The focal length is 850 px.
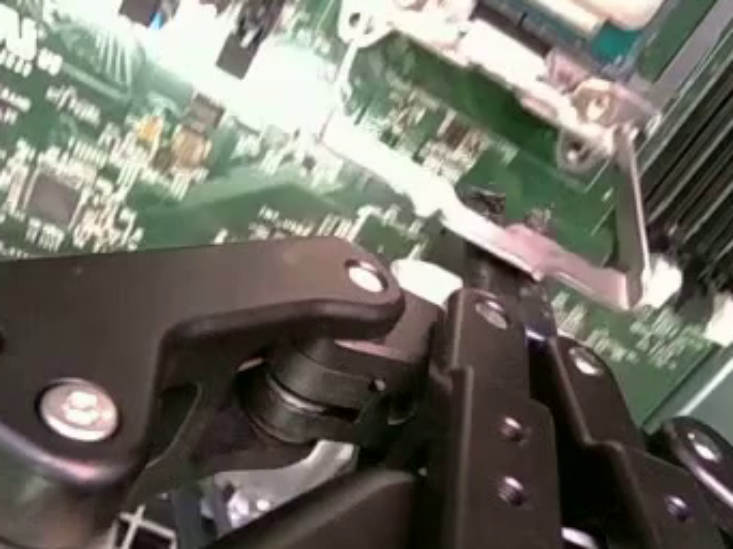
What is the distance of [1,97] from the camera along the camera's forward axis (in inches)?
7.81

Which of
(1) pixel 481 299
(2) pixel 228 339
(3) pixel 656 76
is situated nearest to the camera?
(2) pixel 228 339

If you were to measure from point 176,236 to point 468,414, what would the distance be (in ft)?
0.449

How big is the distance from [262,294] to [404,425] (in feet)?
0.093

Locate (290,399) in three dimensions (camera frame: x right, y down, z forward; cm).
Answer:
(-1.0, 1.6, 10.9)

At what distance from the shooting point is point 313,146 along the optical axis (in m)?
0.198

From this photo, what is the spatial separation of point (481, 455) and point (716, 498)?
0.042m

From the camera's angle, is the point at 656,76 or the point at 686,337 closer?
the point at 656,76

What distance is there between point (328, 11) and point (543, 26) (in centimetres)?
4.5

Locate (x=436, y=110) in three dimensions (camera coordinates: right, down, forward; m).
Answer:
(0.016, -0.036, 0.192)

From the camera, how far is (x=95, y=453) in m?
0.068

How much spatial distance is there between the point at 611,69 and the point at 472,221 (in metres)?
0.052

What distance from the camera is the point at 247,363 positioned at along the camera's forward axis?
110mm

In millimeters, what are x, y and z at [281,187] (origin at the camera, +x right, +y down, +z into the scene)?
(-20, -20, 204)

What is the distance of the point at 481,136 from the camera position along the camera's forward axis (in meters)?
0.194

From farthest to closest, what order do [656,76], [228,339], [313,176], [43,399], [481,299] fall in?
[313,176]
[656,76]
[481,299]
[228,339]
[43,399]

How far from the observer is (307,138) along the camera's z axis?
19.7cm

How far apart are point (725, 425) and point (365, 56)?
0.122 meters

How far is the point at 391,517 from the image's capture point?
81mm

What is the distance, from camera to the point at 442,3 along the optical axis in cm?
17.5

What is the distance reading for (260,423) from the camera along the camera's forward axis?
110 mm

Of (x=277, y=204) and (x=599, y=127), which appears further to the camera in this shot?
(x=277, y=204)

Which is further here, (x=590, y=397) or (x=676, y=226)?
(x=676, y=226)
